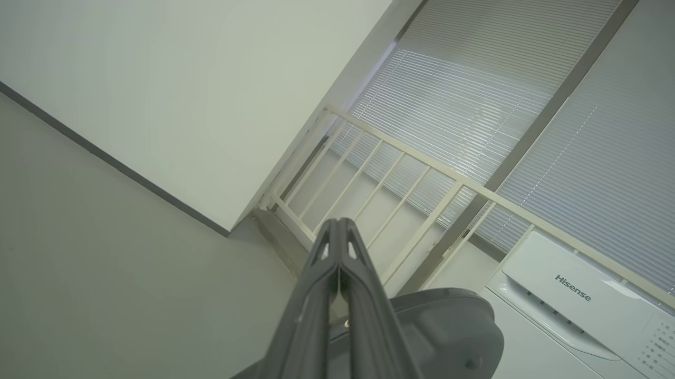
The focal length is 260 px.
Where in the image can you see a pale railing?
(422, 173)

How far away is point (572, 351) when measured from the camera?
1.250 feet

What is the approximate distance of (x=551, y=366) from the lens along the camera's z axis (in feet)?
1.269

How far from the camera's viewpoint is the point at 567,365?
0.378m

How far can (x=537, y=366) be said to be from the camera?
0.397 meters

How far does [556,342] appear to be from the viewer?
0.393 m

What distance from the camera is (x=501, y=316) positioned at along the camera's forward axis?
44.1 cm
